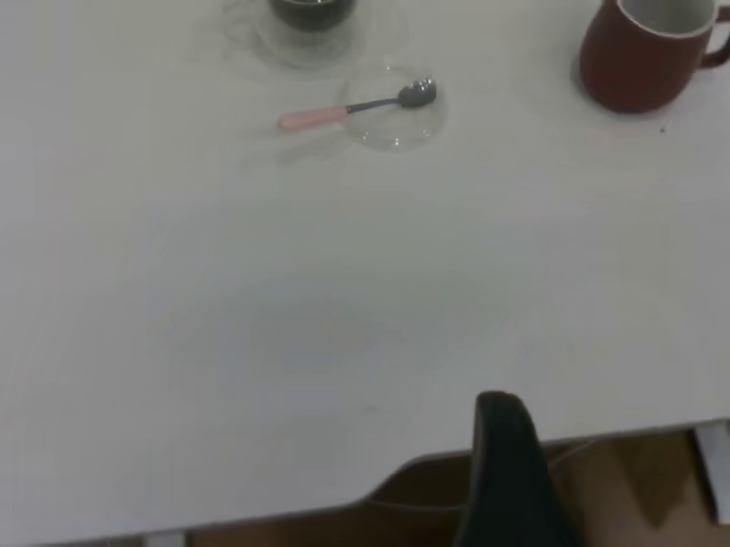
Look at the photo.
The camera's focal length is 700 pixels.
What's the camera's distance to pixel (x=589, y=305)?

0.505 metres.

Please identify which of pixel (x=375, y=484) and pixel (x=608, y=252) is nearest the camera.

Pixel (x=375, y=484).

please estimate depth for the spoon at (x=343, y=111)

0.569 metres.

